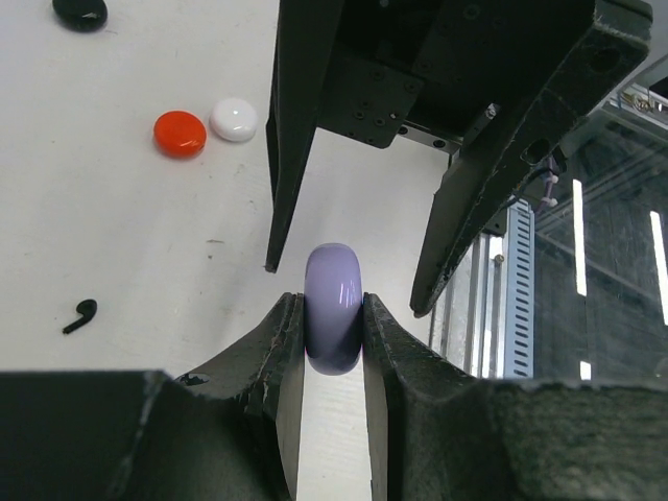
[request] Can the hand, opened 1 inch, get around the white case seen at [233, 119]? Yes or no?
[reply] No.
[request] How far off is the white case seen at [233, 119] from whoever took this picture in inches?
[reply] 16.6 inches.
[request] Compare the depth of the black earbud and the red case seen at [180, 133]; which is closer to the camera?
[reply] The black earbud.
